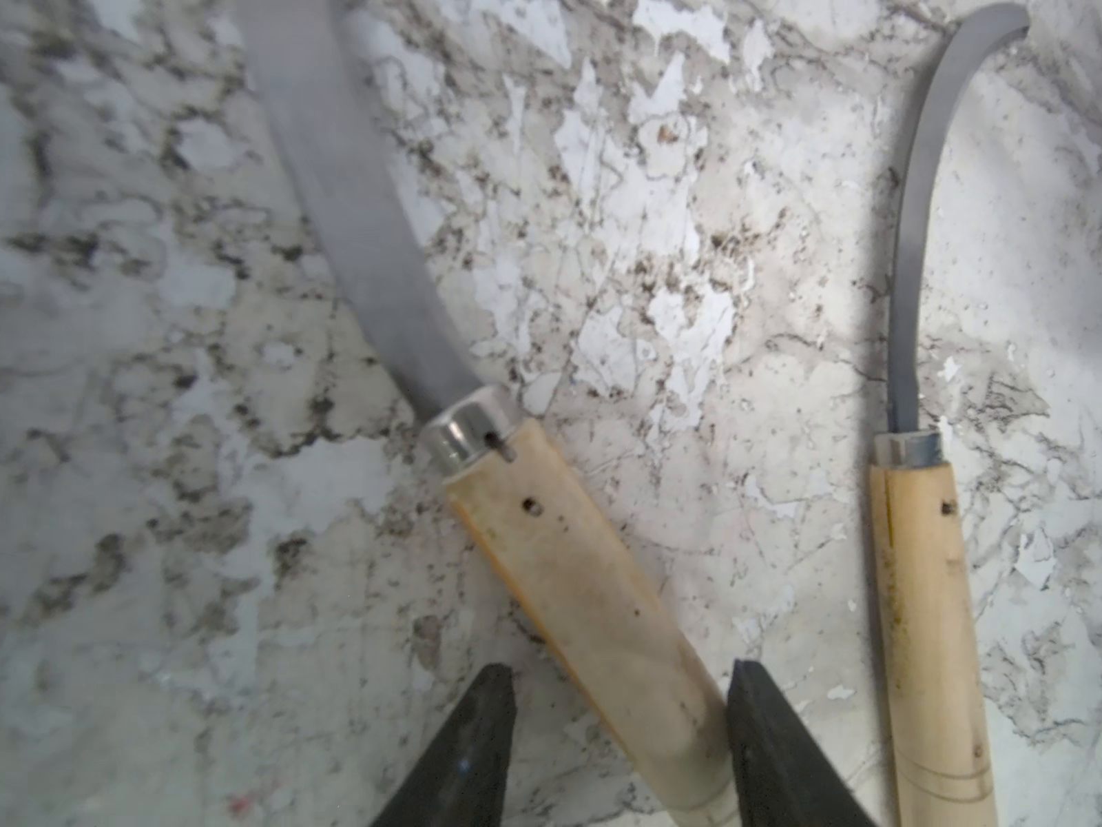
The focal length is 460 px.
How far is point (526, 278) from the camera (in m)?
0.097
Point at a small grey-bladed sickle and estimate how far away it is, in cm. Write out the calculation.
Pixel: (322, 130)
Opposite edges: (311, 219), (394, 187)
Size in pixels = √((394 - 311)² + (219 - 187)²) = 89 px
True size ≈ 1.5 cm
Depth = focal length × true size / size in pixels = 460 × 1.5 / 89 = 7.8 cm
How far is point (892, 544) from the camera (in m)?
0.131
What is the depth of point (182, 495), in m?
0.077
